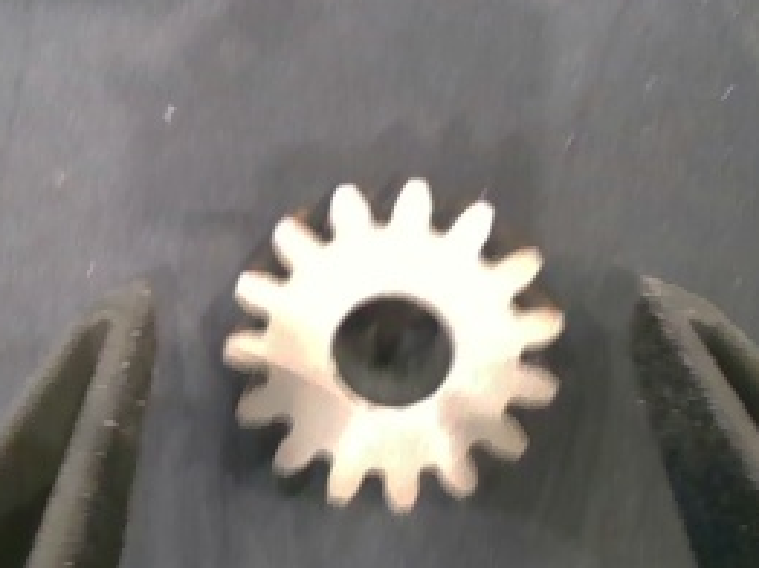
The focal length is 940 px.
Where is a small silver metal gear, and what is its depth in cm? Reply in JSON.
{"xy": [404, 268], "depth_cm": 12.1}
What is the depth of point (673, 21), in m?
0.127
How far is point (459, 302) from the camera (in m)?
0.121
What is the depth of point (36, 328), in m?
0.146
